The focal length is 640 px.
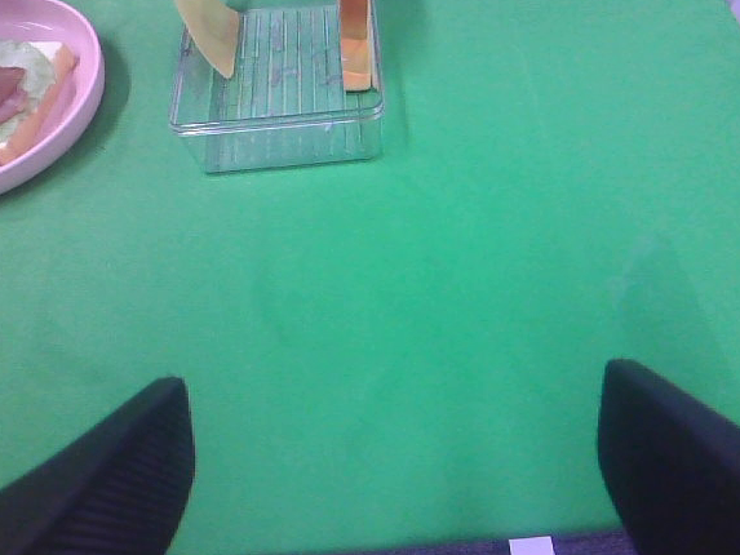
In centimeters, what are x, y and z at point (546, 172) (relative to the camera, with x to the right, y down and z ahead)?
(11.6, -6.9, 41.8)

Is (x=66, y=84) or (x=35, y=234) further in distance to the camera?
(x=66, y=84)

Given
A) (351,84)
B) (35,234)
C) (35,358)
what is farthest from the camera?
(351,84)

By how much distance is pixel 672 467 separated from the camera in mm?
96

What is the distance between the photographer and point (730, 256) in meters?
0.376

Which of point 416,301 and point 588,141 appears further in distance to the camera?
point 588,141

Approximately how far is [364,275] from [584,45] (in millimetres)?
256

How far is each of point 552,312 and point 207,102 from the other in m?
0.279

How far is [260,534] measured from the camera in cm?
31.7

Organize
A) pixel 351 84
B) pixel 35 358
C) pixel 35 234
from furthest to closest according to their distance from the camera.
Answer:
1. pixel 351 84
2. pixel 35 234
3. pixel 35 358

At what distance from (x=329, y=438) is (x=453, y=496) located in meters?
0.068

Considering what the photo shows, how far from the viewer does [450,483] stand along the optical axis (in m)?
0.322

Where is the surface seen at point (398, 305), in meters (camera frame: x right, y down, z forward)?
(0.017, 0.016, 0.375)

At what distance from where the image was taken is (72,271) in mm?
402

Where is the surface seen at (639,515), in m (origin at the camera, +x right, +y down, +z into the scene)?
(0.044, 0.039, 0.108)

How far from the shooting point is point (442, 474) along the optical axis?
324 millimetres

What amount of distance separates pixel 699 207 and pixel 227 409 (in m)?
0.304

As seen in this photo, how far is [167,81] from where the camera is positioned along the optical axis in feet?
1.596

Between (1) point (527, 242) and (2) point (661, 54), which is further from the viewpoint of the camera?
(2) point (661, 54)

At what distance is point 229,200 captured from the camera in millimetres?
424

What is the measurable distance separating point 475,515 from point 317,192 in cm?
21.8

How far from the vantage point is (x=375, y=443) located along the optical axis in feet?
1.098

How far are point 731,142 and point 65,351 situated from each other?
0.433 metres
